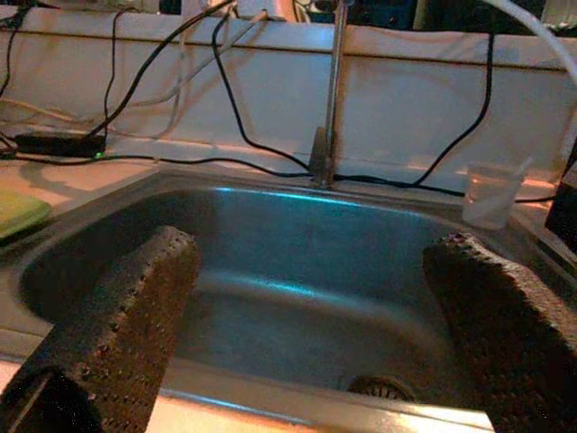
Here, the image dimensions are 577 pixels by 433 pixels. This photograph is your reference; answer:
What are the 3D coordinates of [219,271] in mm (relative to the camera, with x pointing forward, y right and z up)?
(572, -108, -96)

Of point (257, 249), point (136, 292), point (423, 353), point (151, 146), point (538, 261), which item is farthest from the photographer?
point (151, 146)

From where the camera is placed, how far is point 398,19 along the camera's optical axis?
55.8 cm

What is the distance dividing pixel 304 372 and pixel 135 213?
0.962 feet

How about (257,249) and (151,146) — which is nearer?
(257,249)

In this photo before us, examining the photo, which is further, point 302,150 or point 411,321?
point 302,150

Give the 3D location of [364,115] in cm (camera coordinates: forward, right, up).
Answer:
(56.3, 12.0, 14.9)

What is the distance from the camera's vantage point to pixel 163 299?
0.077 metres

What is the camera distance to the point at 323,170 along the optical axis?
0.541 meters

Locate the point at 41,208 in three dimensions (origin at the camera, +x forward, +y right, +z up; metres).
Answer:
(0.373, -0.255, 0.002)

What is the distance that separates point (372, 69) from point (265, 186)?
236 mm

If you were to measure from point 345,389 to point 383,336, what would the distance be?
10.7cm

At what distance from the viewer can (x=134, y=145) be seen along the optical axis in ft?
2.144

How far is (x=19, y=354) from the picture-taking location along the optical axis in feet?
0.672

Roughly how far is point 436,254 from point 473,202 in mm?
420

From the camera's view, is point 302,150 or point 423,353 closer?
point 423,353

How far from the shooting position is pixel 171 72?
589 mm

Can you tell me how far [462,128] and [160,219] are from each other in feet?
1.513

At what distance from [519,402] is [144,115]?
26.42 inches

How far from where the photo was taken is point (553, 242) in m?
0.426

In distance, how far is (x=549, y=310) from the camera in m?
0.065

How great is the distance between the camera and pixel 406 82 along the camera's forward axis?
530 millimetres

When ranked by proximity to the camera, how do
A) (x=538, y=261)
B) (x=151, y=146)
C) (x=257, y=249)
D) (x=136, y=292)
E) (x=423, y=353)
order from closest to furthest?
(x=136, y=292) < (x=538, y=261) < (x=423, y=353) < (x=257, y=249) < (x=151, y=146)
